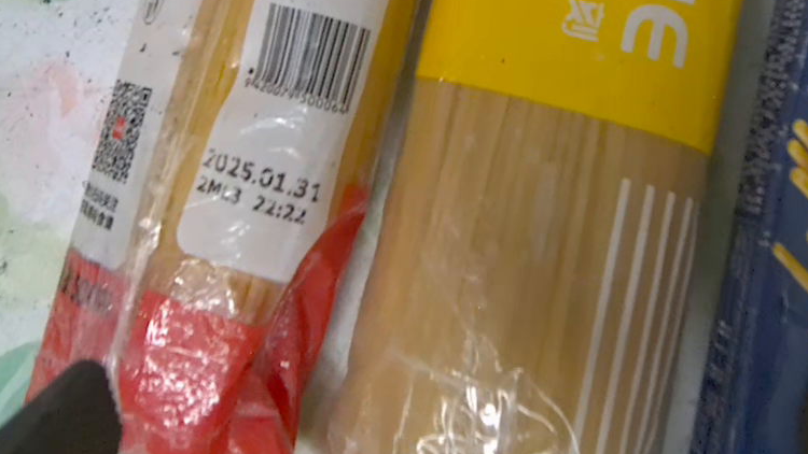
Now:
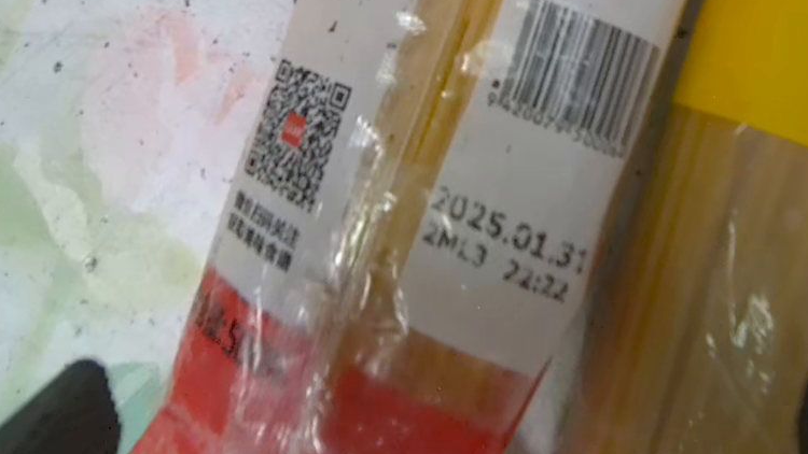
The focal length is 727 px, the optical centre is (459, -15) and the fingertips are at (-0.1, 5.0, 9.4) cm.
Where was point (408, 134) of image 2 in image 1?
[189, 115]
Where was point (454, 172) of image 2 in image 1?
[218, 138]
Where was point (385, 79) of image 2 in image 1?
[172, 78]
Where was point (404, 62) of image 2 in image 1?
[185, 64]
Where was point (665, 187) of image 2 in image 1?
[402, 139]
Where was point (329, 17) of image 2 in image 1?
[140, 42]
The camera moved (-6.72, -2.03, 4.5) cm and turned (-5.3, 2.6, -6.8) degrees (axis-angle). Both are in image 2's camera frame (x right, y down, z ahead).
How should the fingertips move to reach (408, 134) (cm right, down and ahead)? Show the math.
In image 1: (189, 115)
Lens distortion: small
With the camera's turn undone = (189, 115) rotated by (5.3, -2.6, 6.8) degrees = (144, 13)
Disparity in x = 144 − 408 = -264 px
Pixels from centre = 144 − 459 = -315 px
Depth = (focal length × move right − pixels from centre × move ahead) / disparity = (727 × (-6.72) − (-315) × 4.5) / (-264) = (-4885.44 − (-1417.5)) / (-264) = -3467.94 / (-264) = 13.1 cm
Right of the camera ≈ -0.9 cm
Down from the camera ≈ 2.5 cm
From the fingertips = (right, down, depth) − fingertips = (-0.9, 2.5, 13.1) − (-0.1, 5.0, 9.4) = (-0.8, -2.5, 3.7) cm
Between the fingers? no
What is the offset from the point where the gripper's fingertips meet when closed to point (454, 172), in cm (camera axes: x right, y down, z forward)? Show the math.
In image 1: (218, 138)
Lens distortion: small
With the camera's turn undone = (218, 138) rotated by (5.3, -2.6, 6.8) degrees = (172, 40)
Disparity in x = 172 − 454 = -282 px
Pixels from centre = 172 − 459 = -287 px
Depth = (focal length × move right − pixels from centre × move ahead) / disparity = (727 × (-6.72) − (-287) × 4.5) / (-282) = (-4885.44 − (-1291.5)) / (-282) = -3593.94 / (-282) = 12.7 cm
Right of the camera ≈ -0.1 cm
Down from the camera ≈ 3.1 cm
From the fingertips = (right, down, depth) − fingertips = (-0.1, 3.1, 12.7) − (-0.1, 5.0, 9.4) = (0.0, -1.9, 3.3) cm
Between the fingers? no
